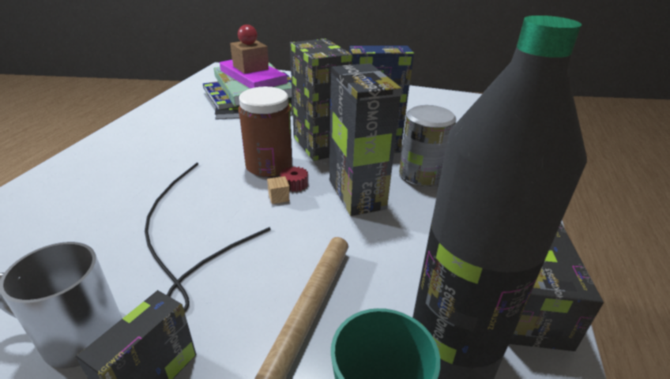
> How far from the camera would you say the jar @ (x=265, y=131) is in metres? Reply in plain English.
Its depth is about 0.611 metres.
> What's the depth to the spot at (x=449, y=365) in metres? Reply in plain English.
Estimated at 0.357 metres.
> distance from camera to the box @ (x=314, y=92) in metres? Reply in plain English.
Around 0.639 metres.
